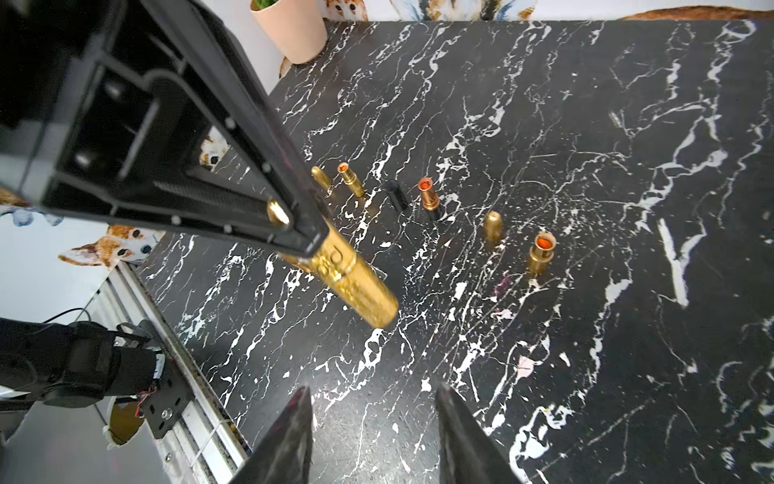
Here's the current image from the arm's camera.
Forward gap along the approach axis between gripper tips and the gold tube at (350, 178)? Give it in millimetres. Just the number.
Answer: 322
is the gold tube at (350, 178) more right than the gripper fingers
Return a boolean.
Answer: false
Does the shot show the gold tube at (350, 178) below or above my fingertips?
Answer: above
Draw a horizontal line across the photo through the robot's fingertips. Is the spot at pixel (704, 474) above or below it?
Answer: below
